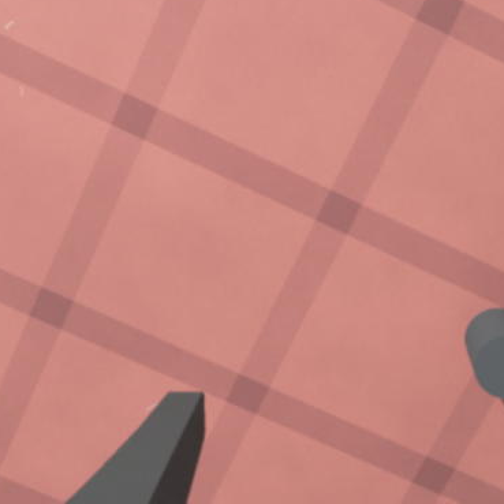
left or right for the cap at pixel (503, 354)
To line up with the cap at pixel (503, 354), the gripper must shift right.
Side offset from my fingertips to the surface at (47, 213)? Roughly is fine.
To be in line with the surface at (47, 213), the fingertips should slide 0.09 m to the left.
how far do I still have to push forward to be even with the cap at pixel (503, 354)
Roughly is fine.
In the pointing direction, the distance still to close between the jaws and the cap at pixel (503, 354) is 0.04 m.
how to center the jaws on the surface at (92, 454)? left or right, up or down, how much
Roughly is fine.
Getting the TCP in line with the surface at (92, 454) takes 0.08 m to the left and 0.05 m down.
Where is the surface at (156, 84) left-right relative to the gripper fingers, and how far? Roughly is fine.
The sideways correction needed to align the end effector with the surface at (156, 84) is 0.06 m to the left.
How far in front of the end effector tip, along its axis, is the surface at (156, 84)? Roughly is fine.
The surface at (156, 84) lies ahead of the gripper tips, along the gripper axis, by 0.06 m.
